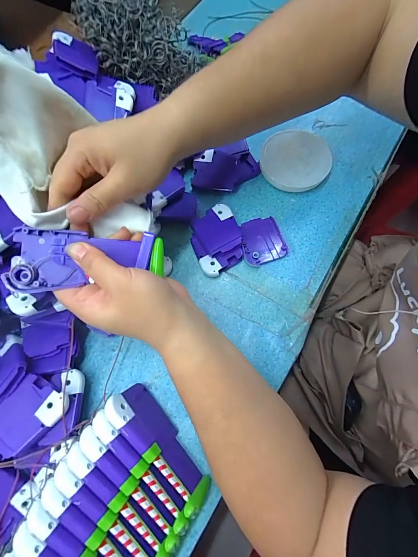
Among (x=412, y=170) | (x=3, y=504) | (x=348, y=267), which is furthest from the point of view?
(x=412, y=170)

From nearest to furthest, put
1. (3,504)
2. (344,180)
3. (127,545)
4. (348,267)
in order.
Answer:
1. (127,545)
2. (3,504)
3. (344,180)
4. (348,267)

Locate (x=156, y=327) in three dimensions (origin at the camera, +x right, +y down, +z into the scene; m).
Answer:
(-0.041, 0.038, 0.207)

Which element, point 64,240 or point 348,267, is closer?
point 64,240

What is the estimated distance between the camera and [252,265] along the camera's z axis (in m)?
0.329

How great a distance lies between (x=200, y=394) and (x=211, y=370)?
0.022m

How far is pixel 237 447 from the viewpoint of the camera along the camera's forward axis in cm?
20.7

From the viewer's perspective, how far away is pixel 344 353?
1.301 ft

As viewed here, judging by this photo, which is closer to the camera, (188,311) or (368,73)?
(188,311)

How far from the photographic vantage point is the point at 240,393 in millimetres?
222

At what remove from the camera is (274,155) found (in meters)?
0.356

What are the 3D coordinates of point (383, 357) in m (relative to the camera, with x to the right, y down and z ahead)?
(0.185, 0.084, 0.286)

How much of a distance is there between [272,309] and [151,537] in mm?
233

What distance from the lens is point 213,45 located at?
0.426m

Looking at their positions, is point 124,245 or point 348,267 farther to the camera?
point 348,267

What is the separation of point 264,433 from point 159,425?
0.354 feet

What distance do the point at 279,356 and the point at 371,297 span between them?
0.740ft

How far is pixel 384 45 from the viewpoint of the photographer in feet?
0.760

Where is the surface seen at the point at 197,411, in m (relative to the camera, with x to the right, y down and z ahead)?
(-0.009, 0.107, 0.216)

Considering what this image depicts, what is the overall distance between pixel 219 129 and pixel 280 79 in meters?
0.063

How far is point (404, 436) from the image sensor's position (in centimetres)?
23.0

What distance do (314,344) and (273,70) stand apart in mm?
383

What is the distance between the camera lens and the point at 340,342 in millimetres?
406
